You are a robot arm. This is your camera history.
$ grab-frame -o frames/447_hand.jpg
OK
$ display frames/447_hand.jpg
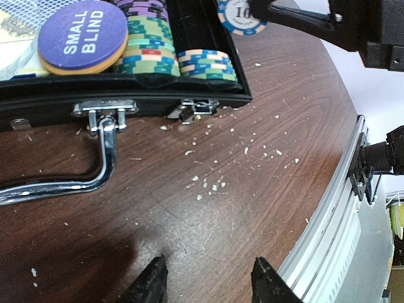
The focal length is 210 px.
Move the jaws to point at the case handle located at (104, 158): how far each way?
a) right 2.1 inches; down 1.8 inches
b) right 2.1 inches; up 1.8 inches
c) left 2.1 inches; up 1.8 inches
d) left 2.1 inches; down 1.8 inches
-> c
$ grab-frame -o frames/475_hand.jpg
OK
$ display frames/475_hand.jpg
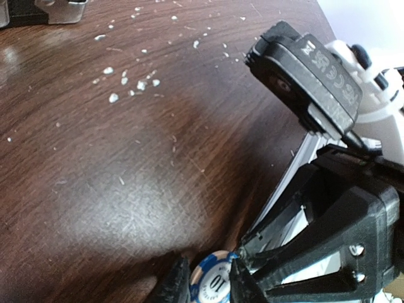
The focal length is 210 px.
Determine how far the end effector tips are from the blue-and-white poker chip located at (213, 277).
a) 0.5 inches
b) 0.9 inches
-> a
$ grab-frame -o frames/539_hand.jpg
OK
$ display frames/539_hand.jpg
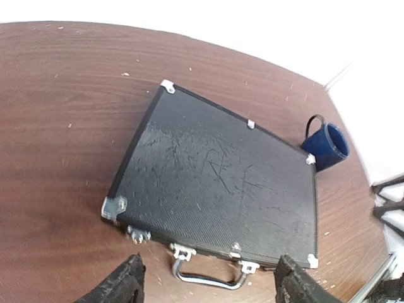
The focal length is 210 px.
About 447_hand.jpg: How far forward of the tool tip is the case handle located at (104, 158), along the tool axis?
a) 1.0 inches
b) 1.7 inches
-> a
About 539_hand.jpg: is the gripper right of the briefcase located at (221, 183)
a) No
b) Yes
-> a
